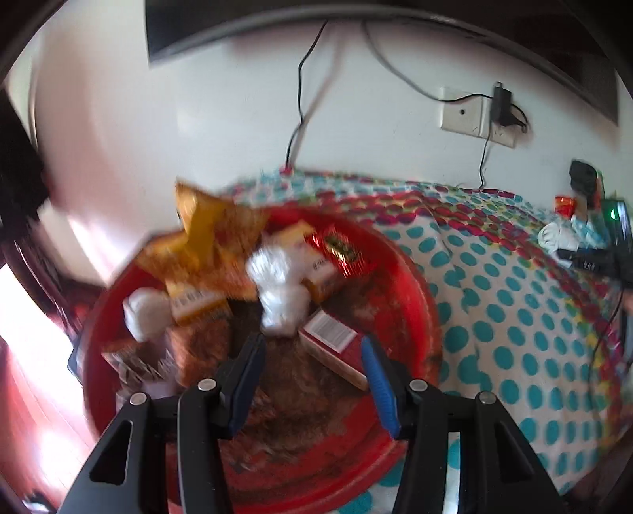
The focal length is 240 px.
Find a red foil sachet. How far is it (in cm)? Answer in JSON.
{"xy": [332, 243], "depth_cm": 21.0}
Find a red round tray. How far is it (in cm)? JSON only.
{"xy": [339, 468], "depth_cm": 12.0}
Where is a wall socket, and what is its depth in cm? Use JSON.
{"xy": [469, 116], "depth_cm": 30.4}
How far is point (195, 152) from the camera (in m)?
0.462
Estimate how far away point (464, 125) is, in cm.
32.1
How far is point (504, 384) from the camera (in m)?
0.143
